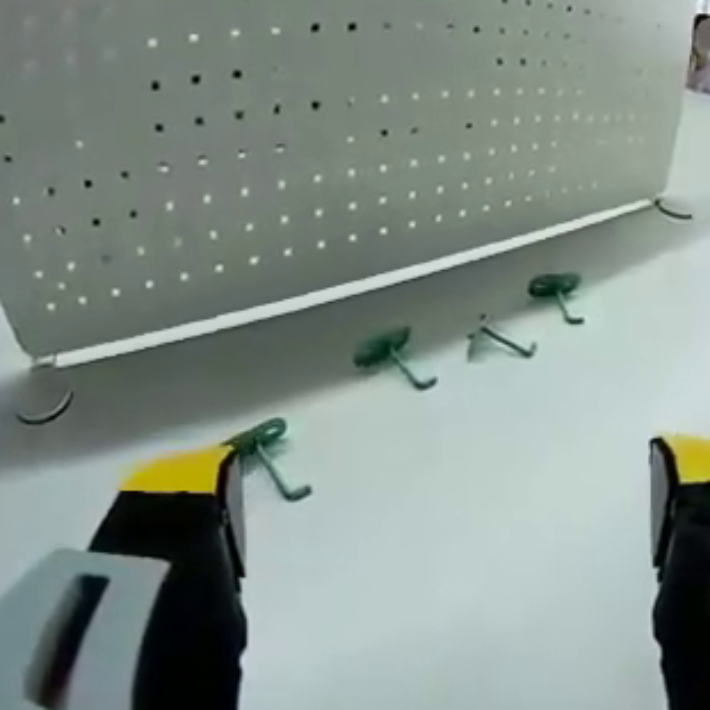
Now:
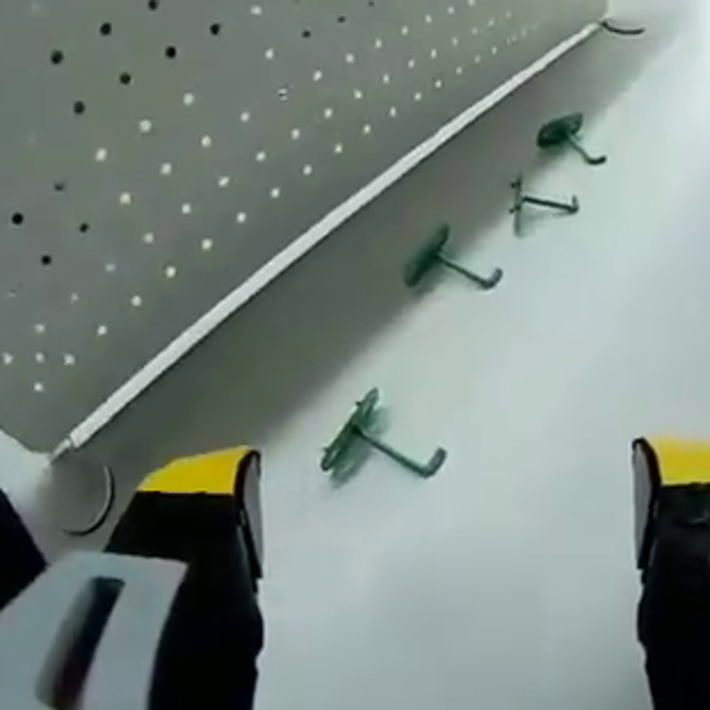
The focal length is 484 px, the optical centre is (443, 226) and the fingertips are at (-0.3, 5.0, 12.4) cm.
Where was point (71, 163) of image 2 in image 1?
[141, 161]
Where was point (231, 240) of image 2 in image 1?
[238, 274]
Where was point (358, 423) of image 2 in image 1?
[259, 440]
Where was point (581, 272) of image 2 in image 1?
[503, 405]
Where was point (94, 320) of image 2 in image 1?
[113, 282]
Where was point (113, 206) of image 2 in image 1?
[159, 207]
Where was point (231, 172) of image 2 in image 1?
[257, 223]
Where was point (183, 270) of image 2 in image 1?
[193, 280]
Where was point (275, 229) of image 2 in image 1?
[277, 281]
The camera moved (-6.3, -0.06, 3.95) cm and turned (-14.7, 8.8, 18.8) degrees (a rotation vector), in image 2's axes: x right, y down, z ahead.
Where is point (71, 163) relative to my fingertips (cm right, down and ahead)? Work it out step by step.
In image 1: (141, 161)
Lens distortion: too large to triangulate
Depth by eye ≈ 16.9 cm
Right of the camera ≈ -16.7 cm
Down from the camera ≈ -2.8 cm
From the fingertips = (right, down, depth) - fingertips = (-16.7, -2.8, 16.9) - (-0.3, 5.0, 12.4) = (-16.4, -7.8, 4.5) cm
Between the fingers? no
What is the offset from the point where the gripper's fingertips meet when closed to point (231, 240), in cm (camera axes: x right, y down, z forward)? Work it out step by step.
In image 1: (238, 274)
Lens distortion: significant, but it mostly cancels in the depth
With the camera's turn undone = (238, 274) rotated by (14.7, -8.8, -18.8) degrees = (156, 231)
Parallax in x = 156 - 231 = -75 px
Pixels from centre = 156 - 443 = -287 px
Depth = (focal length × move right - pixels from centre × move ahead) / parallax = (484 × (-6.3) - (-287) × 3.95) / (-75) = (-3049.2 - (-1133.65)) / (-75) = -1915.55 / (-75) = 25.5 cm
Right of the camera ≈ -12.0 cm
Down from the camera ≈ 0.8 cm
From the fingertips = (right, down, depth) - fingertips = (-12.0, 0.8, 25.5) - (-0.3, 5.0, 12.4) = (-11.7, -4.2, 13.1) cm
Between the fingers? no
